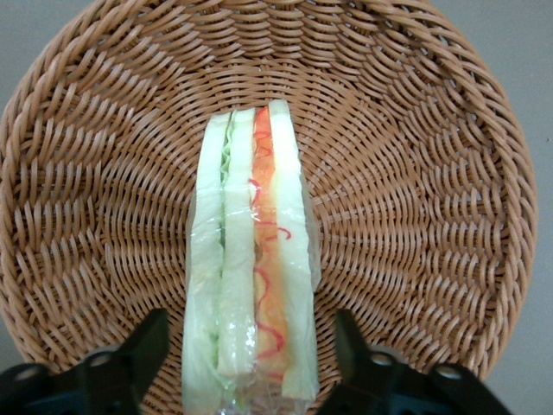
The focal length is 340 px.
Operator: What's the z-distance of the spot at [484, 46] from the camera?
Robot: 22.2 cm
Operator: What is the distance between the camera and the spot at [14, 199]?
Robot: 17.9 cm
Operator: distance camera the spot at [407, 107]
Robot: 20.0 cm
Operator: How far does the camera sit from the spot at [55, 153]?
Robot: 18.8 cm
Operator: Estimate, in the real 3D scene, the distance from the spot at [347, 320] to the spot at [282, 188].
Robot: 6.1 cm
